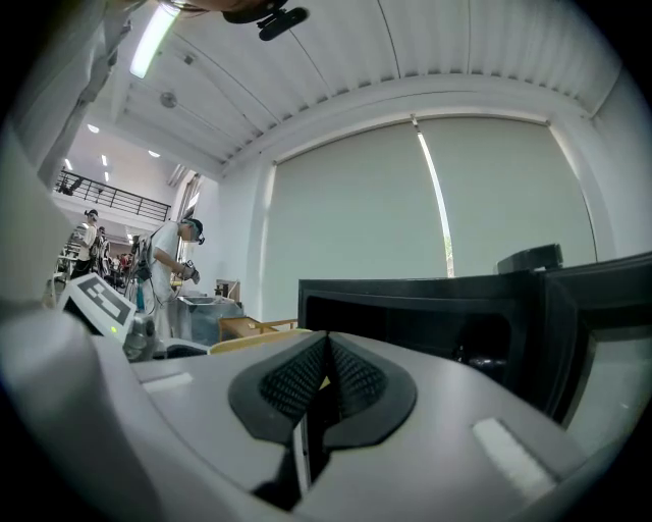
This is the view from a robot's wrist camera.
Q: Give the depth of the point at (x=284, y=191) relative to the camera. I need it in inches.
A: Maybe 66.4 in.
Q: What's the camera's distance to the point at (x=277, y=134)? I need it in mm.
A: Looks like 1525 mm.
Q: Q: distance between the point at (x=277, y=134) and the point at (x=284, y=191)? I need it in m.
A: Roughly 0.744 m in a straight line.
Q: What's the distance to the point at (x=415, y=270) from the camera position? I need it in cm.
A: Estimated at 99.5 cm.
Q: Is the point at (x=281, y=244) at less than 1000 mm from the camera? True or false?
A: false
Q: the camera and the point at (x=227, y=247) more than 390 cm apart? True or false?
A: false
